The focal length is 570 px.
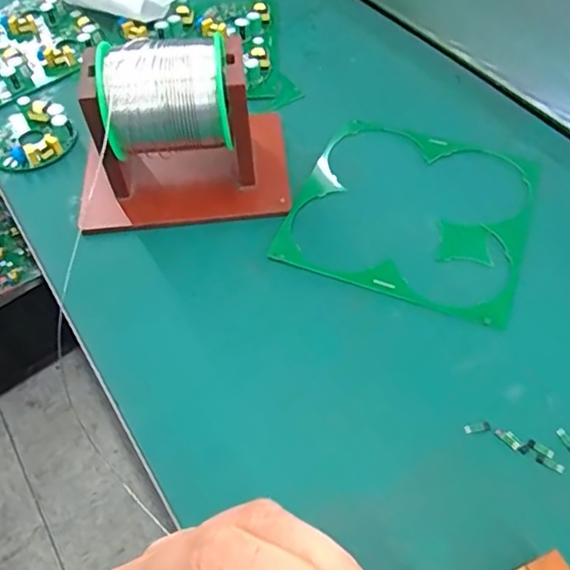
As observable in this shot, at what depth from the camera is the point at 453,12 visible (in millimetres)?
502

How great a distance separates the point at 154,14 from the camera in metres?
0.486

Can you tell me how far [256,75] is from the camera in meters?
0.453

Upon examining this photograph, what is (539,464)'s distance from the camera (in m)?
0.276

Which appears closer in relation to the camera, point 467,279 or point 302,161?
point 467,279

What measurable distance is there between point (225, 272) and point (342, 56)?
240mm

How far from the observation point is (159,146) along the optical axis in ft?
1.158

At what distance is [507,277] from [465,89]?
0.179 metres

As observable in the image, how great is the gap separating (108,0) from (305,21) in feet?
0.596

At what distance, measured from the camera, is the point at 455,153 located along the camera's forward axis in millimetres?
406

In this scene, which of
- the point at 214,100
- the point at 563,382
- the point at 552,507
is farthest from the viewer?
the point at 214,100

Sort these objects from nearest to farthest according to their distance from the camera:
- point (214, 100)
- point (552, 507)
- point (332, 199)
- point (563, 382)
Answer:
point (552, 507), point (563, 382), point (214, 100), point (332, 199)

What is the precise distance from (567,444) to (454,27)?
1.192 ft

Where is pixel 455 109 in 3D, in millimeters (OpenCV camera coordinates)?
(129, -132, 430)

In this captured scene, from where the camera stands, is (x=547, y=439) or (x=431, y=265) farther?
(x=431, y=265)

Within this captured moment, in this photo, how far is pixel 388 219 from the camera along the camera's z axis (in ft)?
1.218

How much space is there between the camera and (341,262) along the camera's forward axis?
0.349 metres

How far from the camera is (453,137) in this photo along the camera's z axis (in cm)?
41.5

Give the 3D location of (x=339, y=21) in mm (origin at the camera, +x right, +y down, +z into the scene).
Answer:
(48, -233, 505)

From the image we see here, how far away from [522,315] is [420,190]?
0.112 metres

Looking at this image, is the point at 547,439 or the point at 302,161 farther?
the point at 302,161

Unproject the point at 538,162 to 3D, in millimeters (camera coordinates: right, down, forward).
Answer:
(176, -85, 395)

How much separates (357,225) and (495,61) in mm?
206
